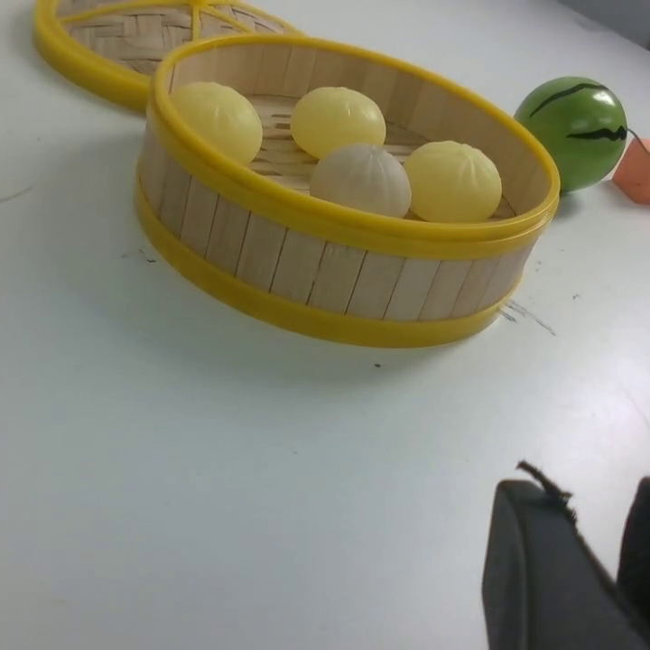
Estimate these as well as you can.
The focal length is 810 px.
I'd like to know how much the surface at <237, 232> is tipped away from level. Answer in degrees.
90 degrees.
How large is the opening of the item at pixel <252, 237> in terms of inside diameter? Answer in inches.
8.2 inches.
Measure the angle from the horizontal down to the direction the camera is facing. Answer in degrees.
36 degrees.
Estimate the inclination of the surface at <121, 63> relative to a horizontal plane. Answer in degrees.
10 degrees.
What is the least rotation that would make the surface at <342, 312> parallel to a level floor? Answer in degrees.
88 degrees.
